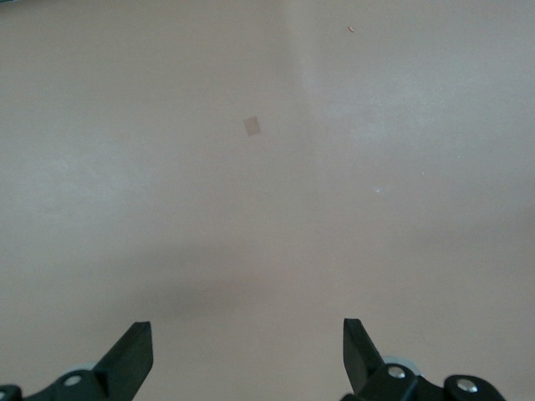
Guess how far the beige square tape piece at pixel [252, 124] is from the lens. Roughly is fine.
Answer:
Around 56 cm.
